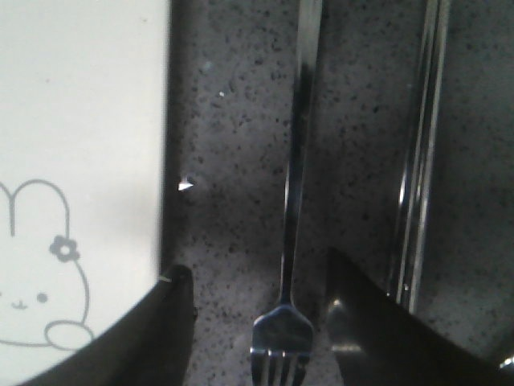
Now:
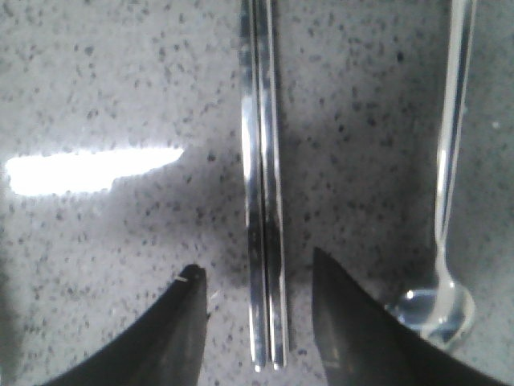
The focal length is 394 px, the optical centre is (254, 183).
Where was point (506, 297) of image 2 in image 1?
out of view
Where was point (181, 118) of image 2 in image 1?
[348, 181]
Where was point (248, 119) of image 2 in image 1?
[403, 188]
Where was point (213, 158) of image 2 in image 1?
[367, 216]
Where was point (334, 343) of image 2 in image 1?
on the gripper
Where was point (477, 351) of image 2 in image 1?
out of view
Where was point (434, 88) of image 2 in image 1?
out of view
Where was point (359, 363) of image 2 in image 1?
on the gripper
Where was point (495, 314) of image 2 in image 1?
out of view
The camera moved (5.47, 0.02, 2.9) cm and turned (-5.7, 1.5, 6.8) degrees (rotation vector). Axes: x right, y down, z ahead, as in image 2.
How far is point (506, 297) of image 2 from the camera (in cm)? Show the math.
In image 1: out of view, so can't triangulate
Depth by eye ≈ 14.7 cm
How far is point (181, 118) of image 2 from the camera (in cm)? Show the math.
In image 1: (348, 181)
Lens distortion: small
Corrected for the turn = (348, 181) rotated by (5.7, -1.5, -6.8) degrees = (335, 131)
Shift in x = 335 − 181 = 154 px
Pixels from centre = 335 − 254 = 81 px
Depth = (focal length × move right − pixels from centre × move ahead) / shift = (394 × 5.47 − 81 × 2.9) / 154 = (2155.18 − 234.9) / 154 = 1920.28 / 154 = 12.5 cm
